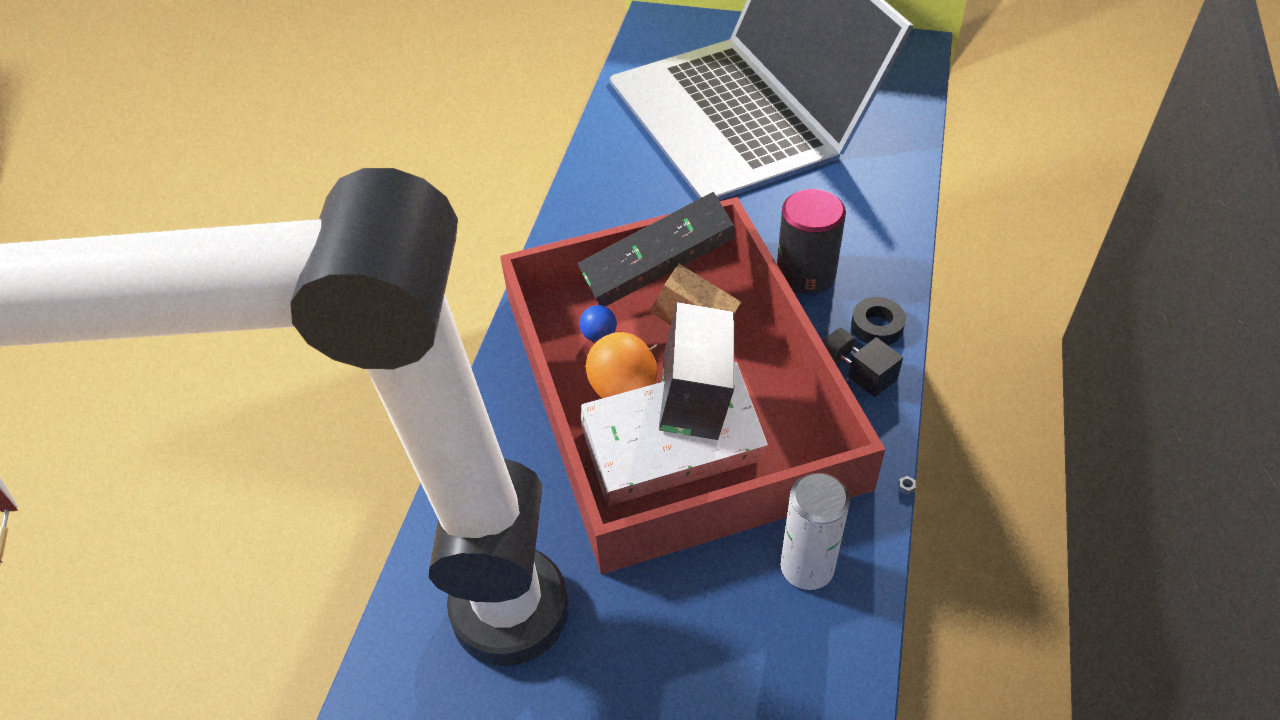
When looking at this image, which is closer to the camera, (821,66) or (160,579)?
(821,66)

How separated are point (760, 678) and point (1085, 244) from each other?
5.396 feet

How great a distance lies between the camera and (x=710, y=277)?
1.293 meters

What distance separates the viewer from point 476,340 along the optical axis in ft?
7.020

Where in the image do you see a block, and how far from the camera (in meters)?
(875, 367), 1.145 meters

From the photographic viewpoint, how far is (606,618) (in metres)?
1.007

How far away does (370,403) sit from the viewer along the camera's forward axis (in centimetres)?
204.3

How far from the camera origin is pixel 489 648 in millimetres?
955

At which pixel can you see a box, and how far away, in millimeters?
(698, 371), 1017 millimeters

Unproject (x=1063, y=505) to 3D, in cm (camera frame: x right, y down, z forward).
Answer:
(75.0, 25.8, 184.2)

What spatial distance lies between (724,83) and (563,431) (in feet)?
2.316

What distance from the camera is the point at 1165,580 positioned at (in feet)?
4.245

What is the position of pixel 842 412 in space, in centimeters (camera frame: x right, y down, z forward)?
(21.3, 5.5, 109.3)

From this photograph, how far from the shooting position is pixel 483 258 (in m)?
2.294

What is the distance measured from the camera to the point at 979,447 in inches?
75.88

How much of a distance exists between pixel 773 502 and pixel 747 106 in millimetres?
682

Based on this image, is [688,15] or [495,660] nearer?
[495,660]

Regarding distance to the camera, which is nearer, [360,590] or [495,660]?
[495,660]

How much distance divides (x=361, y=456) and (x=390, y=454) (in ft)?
0.179
